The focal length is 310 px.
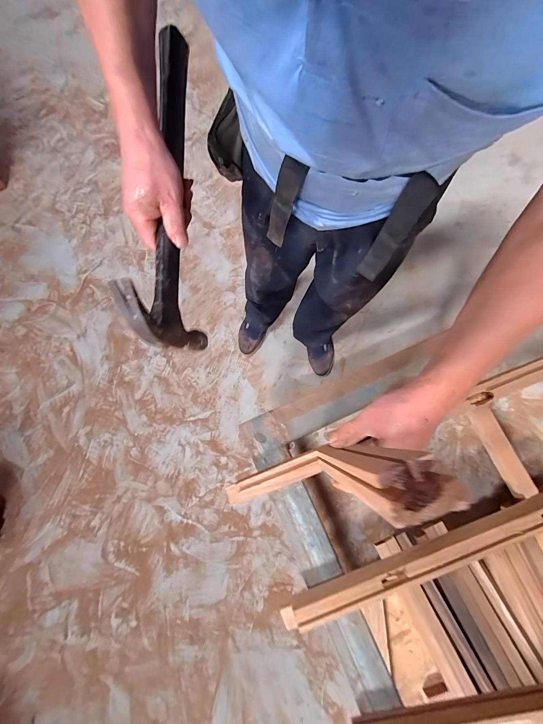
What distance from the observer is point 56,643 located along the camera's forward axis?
3.313 ft

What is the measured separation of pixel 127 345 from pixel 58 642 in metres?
1.002

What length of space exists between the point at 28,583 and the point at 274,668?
0.860 m

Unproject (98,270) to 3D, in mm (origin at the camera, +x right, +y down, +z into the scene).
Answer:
(-727, -384, 1315)

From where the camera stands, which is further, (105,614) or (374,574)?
(105,614)

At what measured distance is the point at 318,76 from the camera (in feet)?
0.718

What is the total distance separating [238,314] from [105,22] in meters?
0.977

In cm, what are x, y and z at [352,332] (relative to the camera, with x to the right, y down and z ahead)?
(31.7, -11.7, 123.3)

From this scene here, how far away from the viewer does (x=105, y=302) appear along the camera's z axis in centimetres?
127.5

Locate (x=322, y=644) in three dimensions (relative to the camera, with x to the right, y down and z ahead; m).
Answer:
(0.164, 0.918, 1.017)

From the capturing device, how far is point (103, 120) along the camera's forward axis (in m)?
1.452

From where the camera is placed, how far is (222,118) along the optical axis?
0.491 m

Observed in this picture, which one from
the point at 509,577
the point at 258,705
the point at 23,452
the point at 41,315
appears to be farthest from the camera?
the point at 41,315

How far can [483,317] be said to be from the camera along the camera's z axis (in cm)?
29.8

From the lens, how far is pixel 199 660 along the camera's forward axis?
1.010 meters

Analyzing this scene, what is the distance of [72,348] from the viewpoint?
4.069ft

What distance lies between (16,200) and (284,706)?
2136 millimetres

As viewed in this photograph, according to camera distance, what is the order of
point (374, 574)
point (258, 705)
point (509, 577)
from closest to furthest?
point (374, 574), point (509, 577), point (258, 705)

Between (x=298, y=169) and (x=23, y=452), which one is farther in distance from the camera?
(x=23, y=452)

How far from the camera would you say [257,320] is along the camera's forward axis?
3.843 ft

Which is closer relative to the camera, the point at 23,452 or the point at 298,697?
the point at 298,697

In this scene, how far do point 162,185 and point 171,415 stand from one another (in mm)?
963

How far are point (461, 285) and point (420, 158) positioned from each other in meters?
1.097
